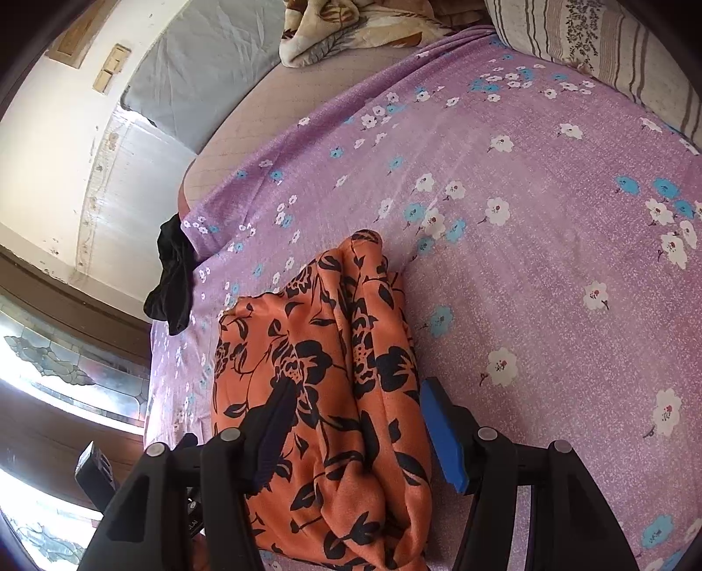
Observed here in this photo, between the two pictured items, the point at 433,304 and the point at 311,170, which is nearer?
the point at 433,304

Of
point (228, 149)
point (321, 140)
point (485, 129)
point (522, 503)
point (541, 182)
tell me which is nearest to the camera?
point (522, 503)

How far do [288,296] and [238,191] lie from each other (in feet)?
1.225

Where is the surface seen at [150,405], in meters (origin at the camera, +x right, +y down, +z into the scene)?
(-0.664, 0.311, 0.639)

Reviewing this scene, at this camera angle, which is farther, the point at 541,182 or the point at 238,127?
the point at 238,127

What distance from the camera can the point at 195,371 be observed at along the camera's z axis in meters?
0.453

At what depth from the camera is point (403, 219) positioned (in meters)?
0.243

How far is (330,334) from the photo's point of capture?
17.8cm

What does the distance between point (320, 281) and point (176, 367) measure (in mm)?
556

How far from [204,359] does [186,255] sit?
34.5 centimetres

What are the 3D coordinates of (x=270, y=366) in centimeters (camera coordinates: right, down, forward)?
(-7.0, 4.7, 21.2)

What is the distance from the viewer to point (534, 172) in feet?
0.540

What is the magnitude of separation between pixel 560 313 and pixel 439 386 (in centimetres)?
9.5

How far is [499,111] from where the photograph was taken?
0.675 feet

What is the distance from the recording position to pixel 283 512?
0.137 meters

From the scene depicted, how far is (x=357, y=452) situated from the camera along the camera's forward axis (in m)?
0.132

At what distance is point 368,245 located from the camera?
0.667ft

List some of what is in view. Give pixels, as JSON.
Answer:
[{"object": "window", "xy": [57, 364]}]
